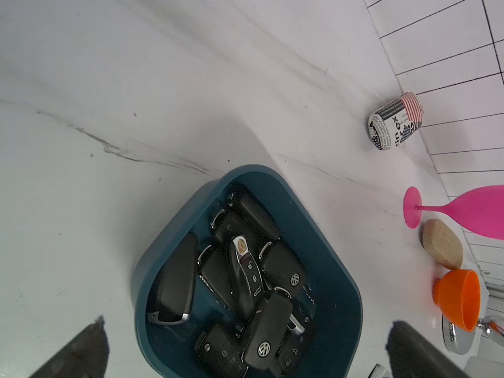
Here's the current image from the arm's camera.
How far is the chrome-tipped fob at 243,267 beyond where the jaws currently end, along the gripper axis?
5in

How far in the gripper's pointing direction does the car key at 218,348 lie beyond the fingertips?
4in

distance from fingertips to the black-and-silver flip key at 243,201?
7in

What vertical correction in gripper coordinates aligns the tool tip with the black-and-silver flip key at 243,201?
2in down

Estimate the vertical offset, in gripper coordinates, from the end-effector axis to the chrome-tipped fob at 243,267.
4in down

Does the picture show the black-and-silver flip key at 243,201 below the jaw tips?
no

